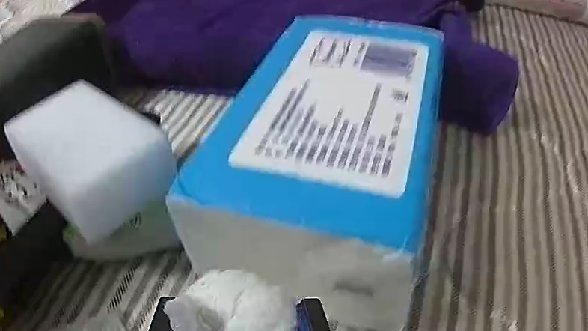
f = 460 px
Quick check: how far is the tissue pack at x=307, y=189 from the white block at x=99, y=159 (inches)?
3.3 inches
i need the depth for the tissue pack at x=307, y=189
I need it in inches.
6.0 inches
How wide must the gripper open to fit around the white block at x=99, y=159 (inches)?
2.1 inches
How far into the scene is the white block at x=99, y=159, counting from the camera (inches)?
7.1 inches
